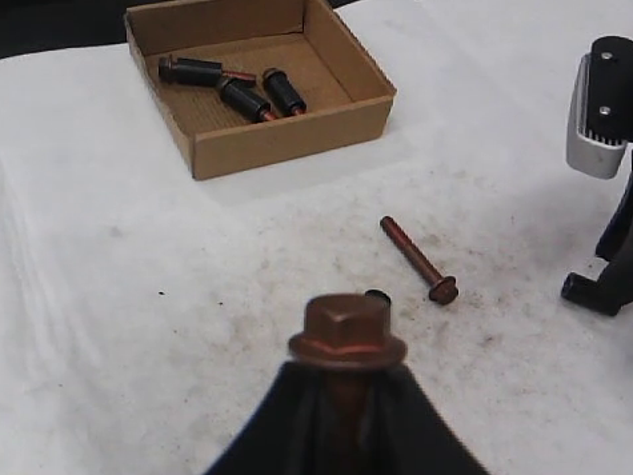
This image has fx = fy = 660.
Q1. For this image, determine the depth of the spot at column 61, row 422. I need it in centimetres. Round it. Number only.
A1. 33

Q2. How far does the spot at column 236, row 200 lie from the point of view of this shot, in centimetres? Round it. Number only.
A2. 44

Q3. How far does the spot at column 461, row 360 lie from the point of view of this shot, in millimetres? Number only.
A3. 386

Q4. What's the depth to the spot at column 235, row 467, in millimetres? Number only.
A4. 82

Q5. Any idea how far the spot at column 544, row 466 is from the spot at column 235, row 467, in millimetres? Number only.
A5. 314

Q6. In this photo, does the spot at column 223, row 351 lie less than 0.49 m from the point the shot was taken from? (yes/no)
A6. yes

